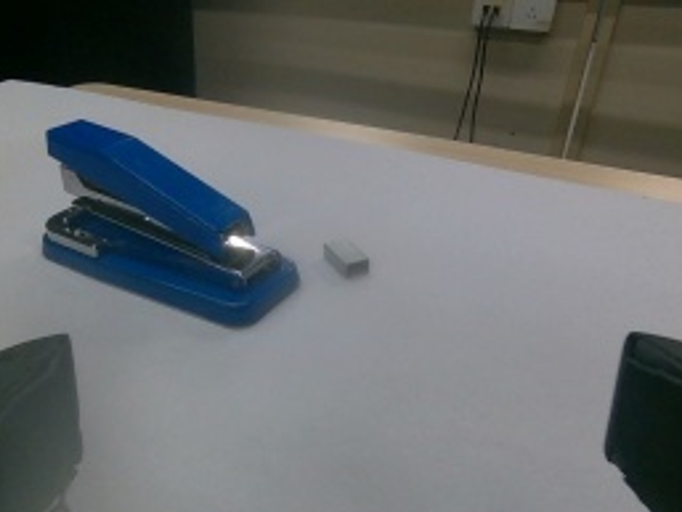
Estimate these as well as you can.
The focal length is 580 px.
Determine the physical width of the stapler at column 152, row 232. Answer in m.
about 0.059 meters

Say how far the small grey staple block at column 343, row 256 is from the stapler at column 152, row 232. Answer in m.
about 0.090 meters

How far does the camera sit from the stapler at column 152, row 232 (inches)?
about 10.5 inches

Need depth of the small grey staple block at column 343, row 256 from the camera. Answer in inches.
about 10.9 inches

